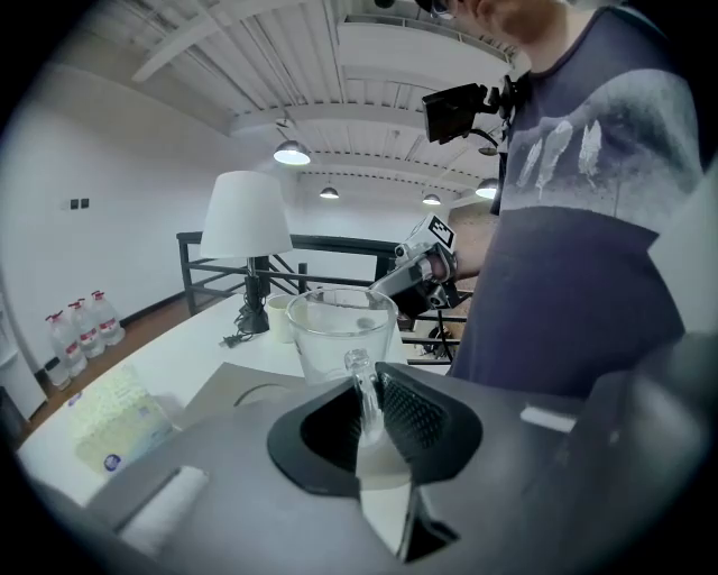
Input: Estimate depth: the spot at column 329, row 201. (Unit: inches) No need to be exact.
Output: 175 inches
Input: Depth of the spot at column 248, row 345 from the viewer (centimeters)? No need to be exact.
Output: 32 centimeters
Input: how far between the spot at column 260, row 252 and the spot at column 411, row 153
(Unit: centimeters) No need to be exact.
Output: 378 centimeters
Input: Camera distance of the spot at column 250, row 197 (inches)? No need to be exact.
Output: 10 inches
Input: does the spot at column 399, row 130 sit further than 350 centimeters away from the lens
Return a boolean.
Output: false
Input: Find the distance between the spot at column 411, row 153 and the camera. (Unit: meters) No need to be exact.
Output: 2.84 meters
